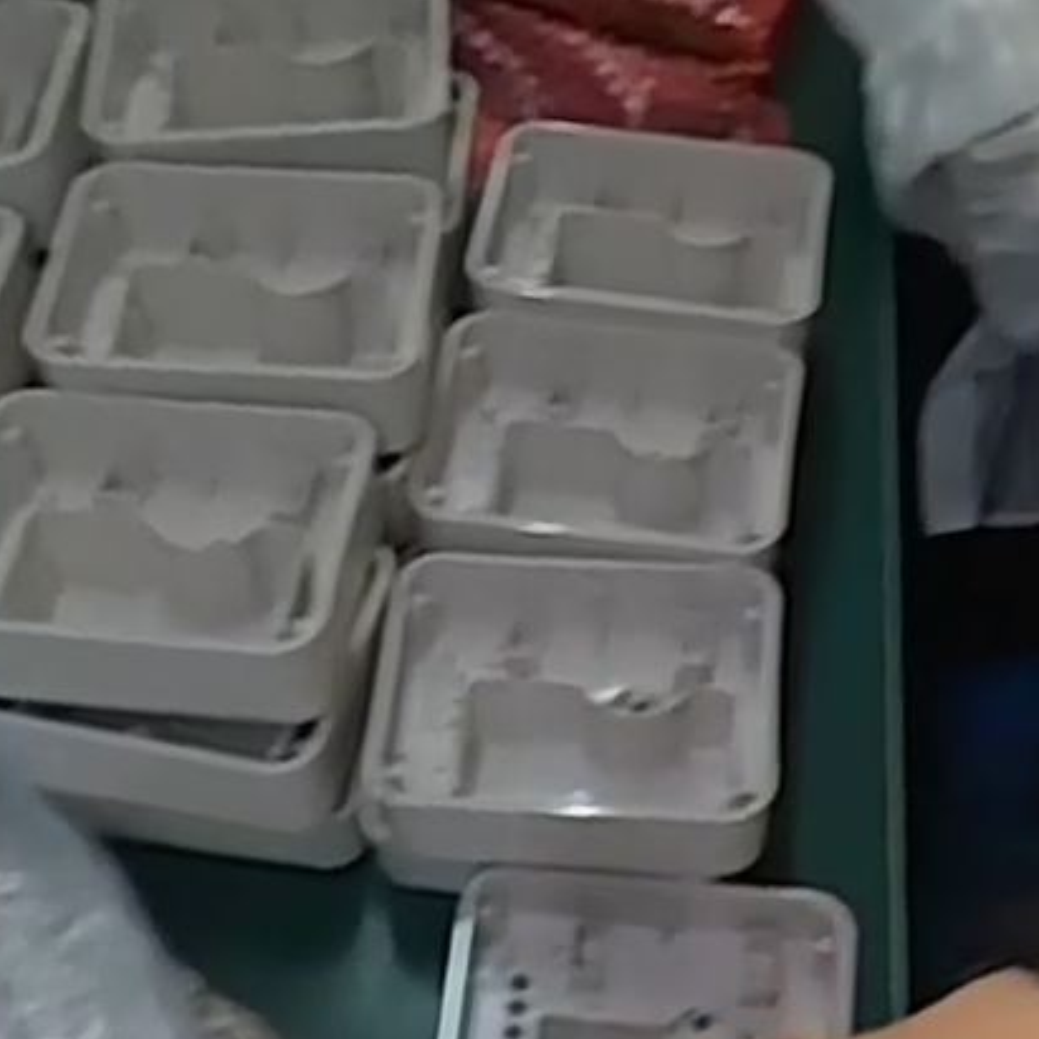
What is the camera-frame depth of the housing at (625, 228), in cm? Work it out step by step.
Edges: (474, 214), (826, 248)
Physical span across the view ~ 13.7 cm
Apparent span = sqrt((826 - 474)**2 + (248 - 214)**2) = 354 px
Focal length ~ 1710 px
Depth = focal length * physical span / apparent span = 1710 * 13.7 / 354 = 66.2 cm
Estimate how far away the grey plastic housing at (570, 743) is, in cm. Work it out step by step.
Edges: (364, 730), (781, 727)
Physical span across the view ~ 13.8 cm
Apparent span = sqrt((781 - 364)**2 + (730 - 727)**2) = 417 px
Depth = focal length * physical span / apparent span = 1710 * 13.8 / 417 = 56.6 cm
